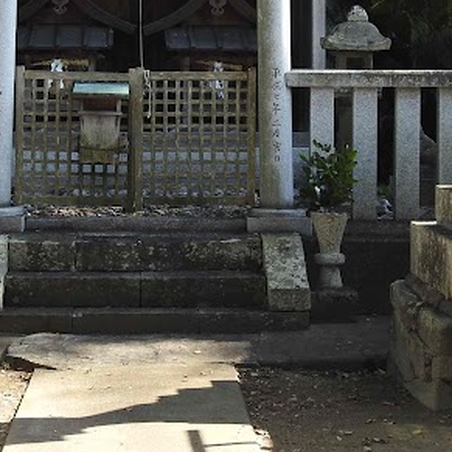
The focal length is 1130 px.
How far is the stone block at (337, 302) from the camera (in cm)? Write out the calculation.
Endpoints: (311, 304), (358, 304)
Physical size ≈ 32.4 cm
Apparent size = 358 − 311 = 47 px
Distance = focal length × physical size / apparent size = 1130 × 32.4 / 47 = 779.0 cm
